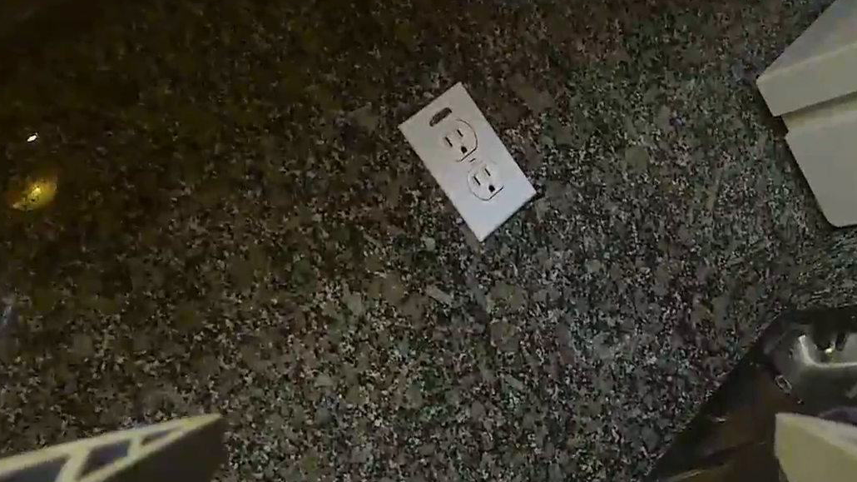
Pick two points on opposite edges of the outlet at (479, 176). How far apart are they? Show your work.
Physical size ≈ 11.2 cm
Edges: (429, 103), (508, 217)
Size in pixels = √((508 - 429)² + (217 - 103)²) = 139 px
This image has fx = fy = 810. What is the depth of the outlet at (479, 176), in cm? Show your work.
Distance from the camera = focal length × physical size / size in pixels = 810 × 11.2 / 139 = 65.3 cm
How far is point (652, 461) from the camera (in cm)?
69.6
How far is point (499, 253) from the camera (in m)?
0.656
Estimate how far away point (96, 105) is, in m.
0.523
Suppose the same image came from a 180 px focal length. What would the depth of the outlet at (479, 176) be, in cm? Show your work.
Distance from the camera = focal length × physical size / size in pixels = 180 × 11.2 / 139 = 14.5 cm
